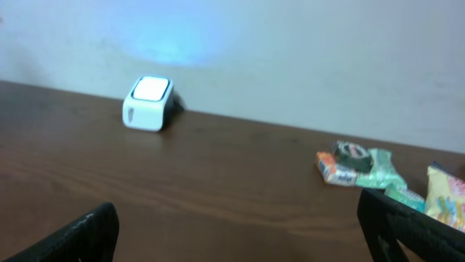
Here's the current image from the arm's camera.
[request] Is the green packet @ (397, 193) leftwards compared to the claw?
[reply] no
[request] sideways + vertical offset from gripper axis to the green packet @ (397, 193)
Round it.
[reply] The gripper should go 0.26 metres right and 0.17 metres down.
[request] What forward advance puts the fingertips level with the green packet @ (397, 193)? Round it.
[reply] Close to 0.22 metres.
